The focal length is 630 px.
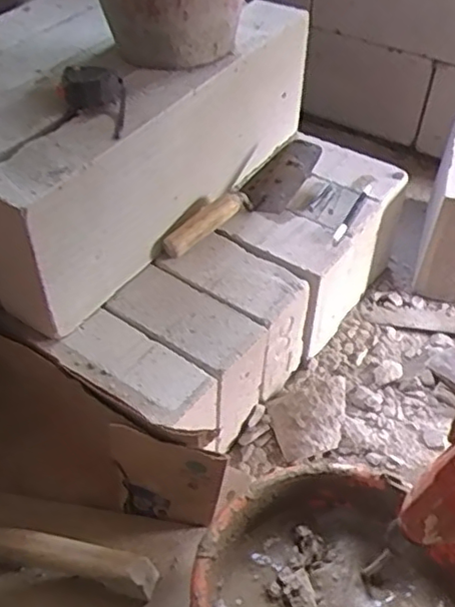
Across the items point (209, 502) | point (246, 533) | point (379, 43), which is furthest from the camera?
point (379, 43)

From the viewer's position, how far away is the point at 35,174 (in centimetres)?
67.2

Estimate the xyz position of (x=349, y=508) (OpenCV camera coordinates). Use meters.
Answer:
(0.134, 0.226, 0.682)

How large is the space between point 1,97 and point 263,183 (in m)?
0.38

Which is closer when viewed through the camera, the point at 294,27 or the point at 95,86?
the point at 95,86

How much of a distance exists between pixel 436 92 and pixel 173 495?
3.291ft

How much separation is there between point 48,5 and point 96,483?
0.73 m

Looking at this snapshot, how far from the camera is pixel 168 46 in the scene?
0.79m

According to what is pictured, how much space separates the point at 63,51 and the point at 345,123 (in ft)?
2.26

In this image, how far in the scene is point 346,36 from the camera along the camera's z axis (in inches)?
52.45

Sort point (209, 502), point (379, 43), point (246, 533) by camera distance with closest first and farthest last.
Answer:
point (246, 533) < point (209, 502) < point (379, 43)

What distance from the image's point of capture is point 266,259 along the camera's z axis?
2.856ft

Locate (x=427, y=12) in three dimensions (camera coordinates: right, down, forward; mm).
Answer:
(379, -552, 1235)

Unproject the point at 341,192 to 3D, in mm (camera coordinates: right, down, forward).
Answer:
(173, -168, 971)

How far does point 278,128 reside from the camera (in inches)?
40.13

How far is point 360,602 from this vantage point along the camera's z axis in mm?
604

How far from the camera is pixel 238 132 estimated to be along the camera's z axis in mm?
919

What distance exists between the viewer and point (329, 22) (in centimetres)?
133.4

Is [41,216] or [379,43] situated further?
[379,43]

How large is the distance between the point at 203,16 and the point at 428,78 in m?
0.71

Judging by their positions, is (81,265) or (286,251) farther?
(286,251)

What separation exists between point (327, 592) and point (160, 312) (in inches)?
14.99

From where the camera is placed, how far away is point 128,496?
0.75 meters
